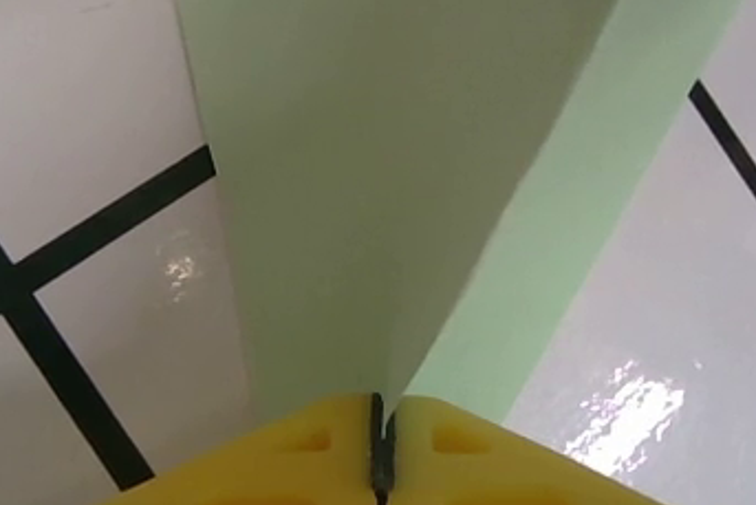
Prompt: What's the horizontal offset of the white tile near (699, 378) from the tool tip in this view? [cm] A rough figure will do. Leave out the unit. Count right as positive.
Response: 5

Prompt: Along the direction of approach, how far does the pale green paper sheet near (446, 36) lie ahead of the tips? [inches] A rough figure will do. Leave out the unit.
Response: 2

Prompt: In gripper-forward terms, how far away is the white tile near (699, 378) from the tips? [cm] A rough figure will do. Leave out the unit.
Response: 3

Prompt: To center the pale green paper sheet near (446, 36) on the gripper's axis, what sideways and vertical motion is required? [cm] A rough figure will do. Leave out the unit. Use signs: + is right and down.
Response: [1, -3]

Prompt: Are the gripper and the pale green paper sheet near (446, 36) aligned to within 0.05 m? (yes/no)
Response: Yes.

